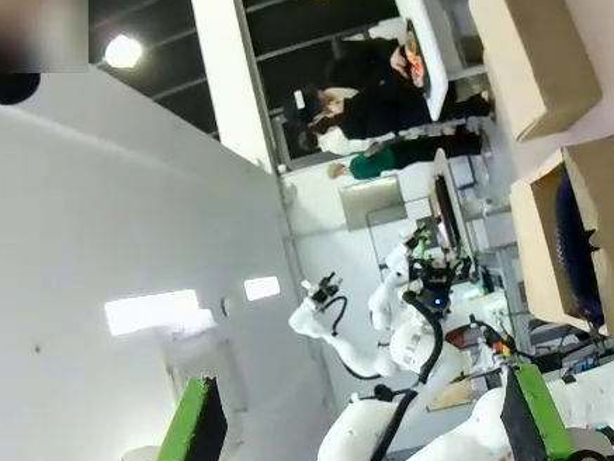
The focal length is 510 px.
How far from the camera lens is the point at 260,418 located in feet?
12.03

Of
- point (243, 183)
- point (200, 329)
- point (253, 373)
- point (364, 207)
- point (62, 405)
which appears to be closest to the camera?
point (62, 405)

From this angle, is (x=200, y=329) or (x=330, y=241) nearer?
(x=200, y=329)

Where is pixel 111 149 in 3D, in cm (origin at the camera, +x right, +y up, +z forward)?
(-113.9, 47.7, 281.7)

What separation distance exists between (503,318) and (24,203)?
7.791 ft

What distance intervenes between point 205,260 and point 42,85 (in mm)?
1745

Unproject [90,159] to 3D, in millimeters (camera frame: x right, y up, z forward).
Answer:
(-1171, 390, 2587)

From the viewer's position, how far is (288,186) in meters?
5.75

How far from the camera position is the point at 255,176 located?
17.219 ft

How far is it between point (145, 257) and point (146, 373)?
2.241ft

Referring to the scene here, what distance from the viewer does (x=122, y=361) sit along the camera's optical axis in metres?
2.40

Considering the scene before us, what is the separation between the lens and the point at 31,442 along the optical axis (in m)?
1.67

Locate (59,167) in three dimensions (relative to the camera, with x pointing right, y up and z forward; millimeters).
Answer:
(-1224, 318, 2322)

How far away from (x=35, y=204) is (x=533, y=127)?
6.907 feet

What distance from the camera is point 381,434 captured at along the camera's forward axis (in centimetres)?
102.4

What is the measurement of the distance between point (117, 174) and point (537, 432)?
2.97m

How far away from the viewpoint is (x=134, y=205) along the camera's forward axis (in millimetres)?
2917

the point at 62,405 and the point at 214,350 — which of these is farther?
the point at 214,350

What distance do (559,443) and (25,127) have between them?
8.214ft

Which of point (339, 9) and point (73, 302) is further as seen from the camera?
point (339, 9)

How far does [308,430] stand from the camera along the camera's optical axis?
4.53 meters

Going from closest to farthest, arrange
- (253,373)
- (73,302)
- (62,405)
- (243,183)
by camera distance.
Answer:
1. (62,405)
2. (73,302)
3. (253,373)
4. (243,183)

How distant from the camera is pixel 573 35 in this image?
581 mm
